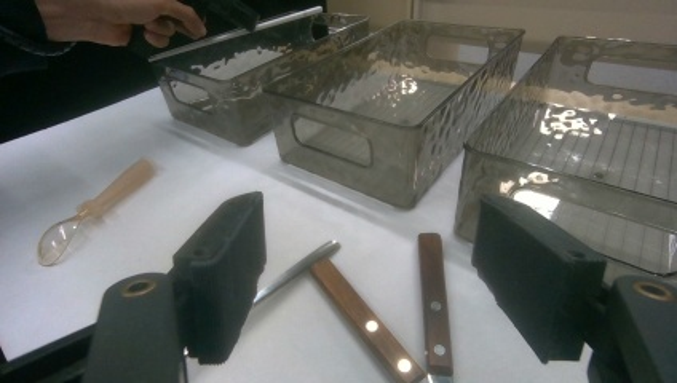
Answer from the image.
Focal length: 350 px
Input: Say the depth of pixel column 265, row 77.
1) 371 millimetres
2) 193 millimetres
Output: 1
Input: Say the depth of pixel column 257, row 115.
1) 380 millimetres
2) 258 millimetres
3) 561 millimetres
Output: 1
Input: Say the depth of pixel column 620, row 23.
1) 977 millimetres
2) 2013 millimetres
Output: 1
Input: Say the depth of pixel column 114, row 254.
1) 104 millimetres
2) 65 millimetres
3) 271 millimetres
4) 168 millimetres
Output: 3
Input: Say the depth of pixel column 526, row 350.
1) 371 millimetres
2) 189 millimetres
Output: 2
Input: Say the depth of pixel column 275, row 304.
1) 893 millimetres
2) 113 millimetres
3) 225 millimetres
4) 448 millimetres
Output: 3
